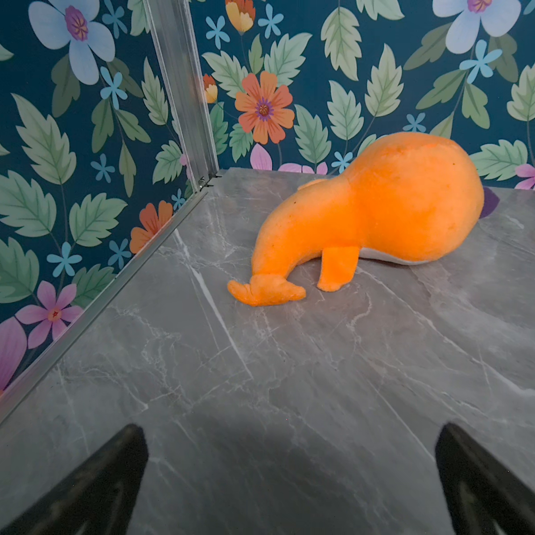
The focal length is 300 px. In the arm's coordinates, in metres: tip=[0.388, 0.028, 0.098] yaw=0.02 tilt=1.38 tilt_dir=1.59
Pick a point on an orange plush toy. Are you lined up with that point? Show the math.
Orange plush toy: at (397, 210)
Where the gripper would land if lowered vertically: (301, 525)
Gap right in the picture: about 0.078 m
Gap up in the picture: about 0.161 m
Picture right, in the arm's axes = (cos(yaw), sin(yaw)) = (cos(0.02), sin(0.02)) = (1.000, 0.020)
Picture up, in the arm's axes = (-sin(yaw), cos(yaw)) = (-0.020, 1.000)
Move = gap right * picture right + gap up * picture up = 0.078 * (1.000, 0.020) + 0.161 * (-0.020, 1.000) = (0.075, 0.163) m
Goal = tip + move = (0.388, 0.028) + (0.075, 0.163) = (0.463, 0.191) m
Distance to move = sqrt(0.075^2 + 0.163^2) = 0.179 m
Lined up (within 0.02 m)? 0.179 >= 0.02, so no
